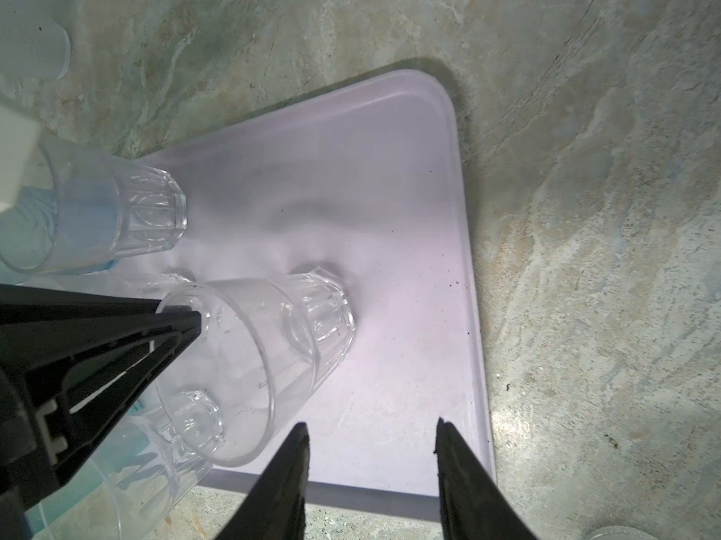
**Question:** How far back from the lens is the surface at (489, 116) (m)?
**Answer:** That's 0.176 m.

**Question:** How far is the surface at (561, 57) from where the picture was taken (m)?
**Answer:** 0.161 m or so.

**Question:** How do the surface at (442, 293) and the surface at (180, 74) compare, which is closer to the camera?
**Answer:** Closer: the surface at (442, 293)

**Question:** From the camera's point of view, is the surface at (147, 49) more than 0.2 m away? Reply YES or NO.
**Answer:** YES.

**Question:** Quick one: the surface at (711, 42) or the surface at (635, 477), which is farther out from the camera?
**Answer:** The farther one is the surface at (635, 477).

